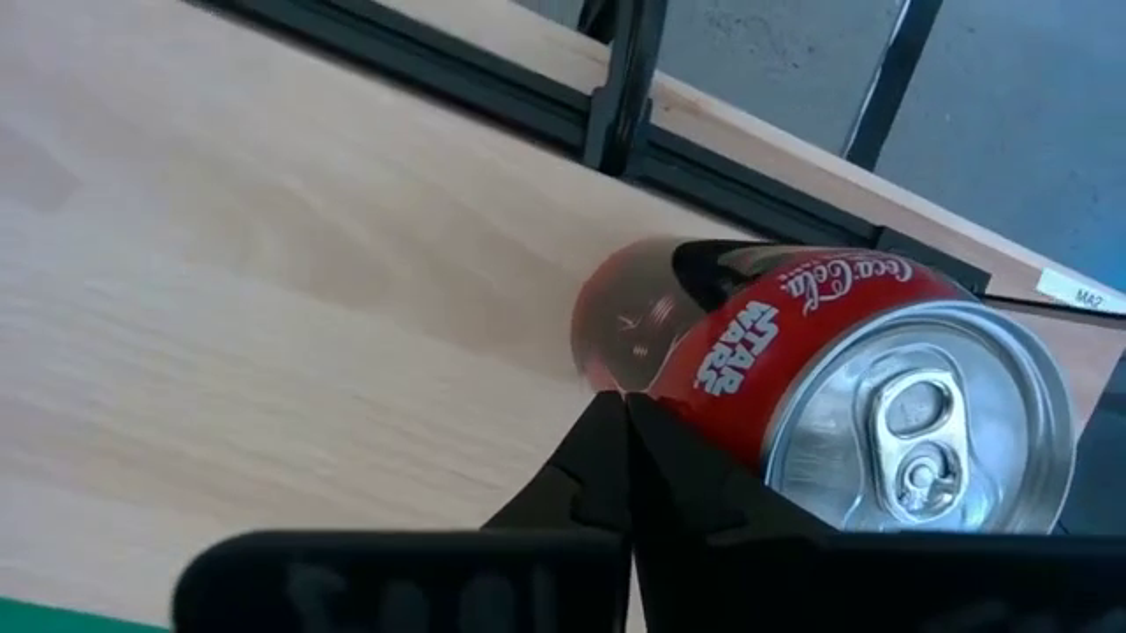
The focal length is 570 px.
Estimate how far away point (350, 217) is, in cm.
17.9
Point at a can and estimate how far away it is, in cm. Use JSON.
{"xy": [838, 366], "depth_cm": 9.3}
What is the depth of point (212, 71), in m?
0.165
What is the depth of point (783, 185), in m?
0.233
